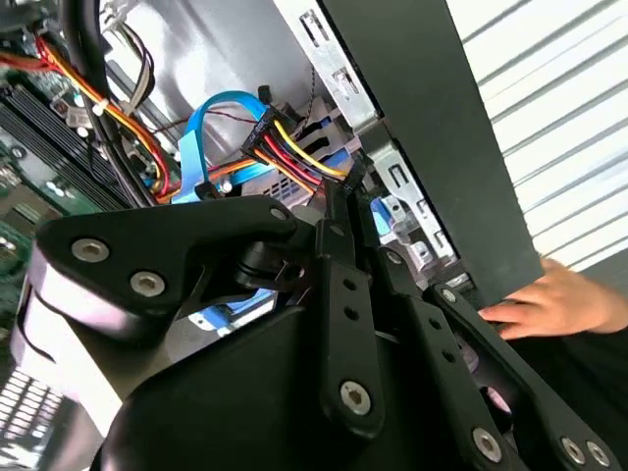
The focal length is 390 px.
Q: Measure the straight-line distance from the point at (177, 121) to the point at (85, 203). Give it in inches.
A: 4.1 in
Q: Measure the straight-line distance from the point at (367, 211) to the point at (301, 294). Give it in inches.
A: 2.4 in
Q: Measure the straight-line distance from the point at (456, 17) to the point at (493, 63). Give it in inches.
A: 2.1 in
